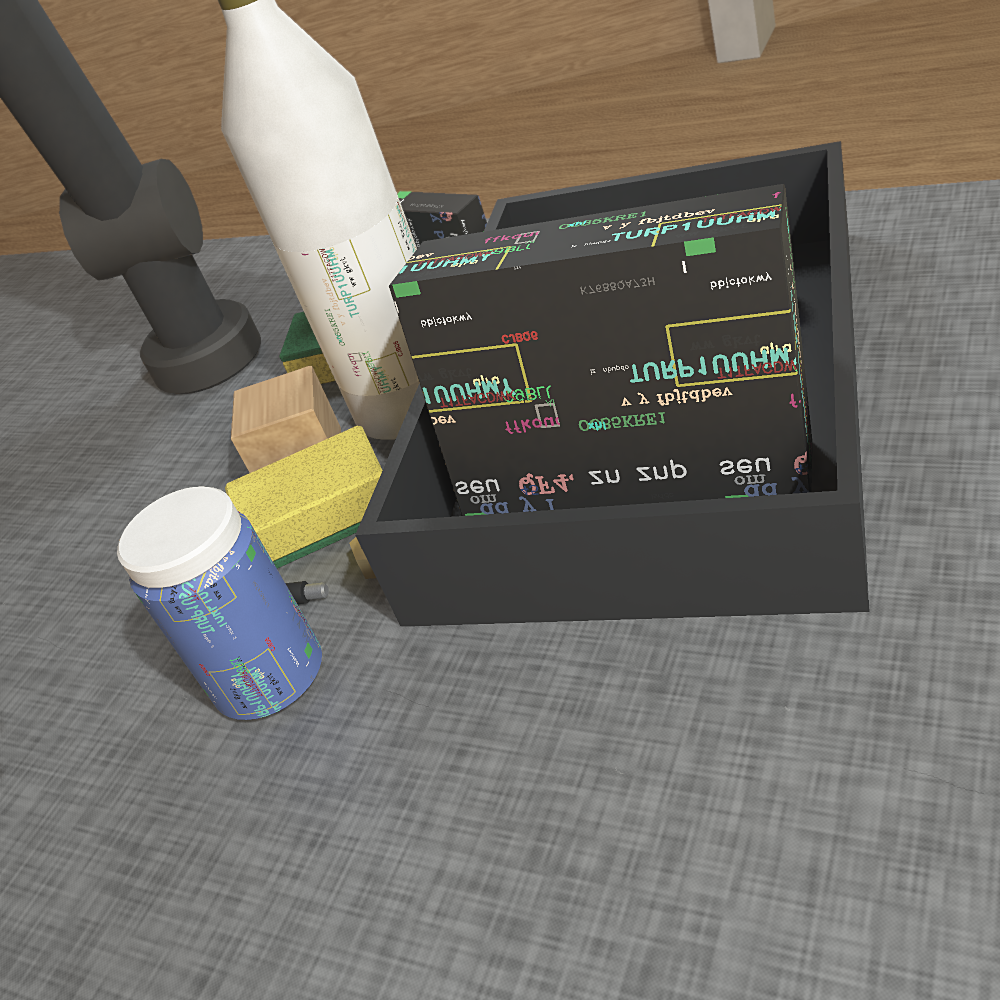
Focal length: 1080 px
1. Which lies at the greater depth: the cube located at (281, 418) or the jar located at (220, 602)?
The cube
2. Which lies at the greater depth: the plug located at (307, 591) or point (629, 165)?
Point (629, 165)
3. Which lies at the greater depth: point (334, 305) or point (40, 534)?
Point (40, 534)
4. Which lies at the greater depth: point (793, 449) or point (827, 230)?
Point (827, 230)
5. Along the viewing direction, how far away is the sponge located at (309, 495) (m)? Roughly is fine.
Approximately 0.69 m
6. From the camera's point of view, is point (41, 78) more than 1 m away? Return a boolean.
False
